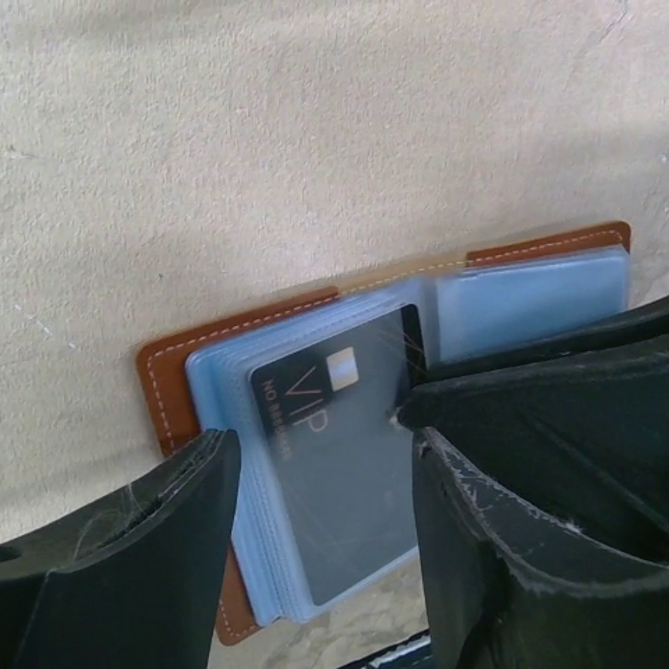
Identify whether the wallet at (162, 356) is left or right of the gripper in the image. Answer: left
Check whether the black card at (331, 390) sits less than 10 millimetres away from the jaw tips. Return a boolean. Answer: false
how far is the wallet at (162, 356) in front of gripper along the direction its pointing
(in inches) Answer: 0.7 inches
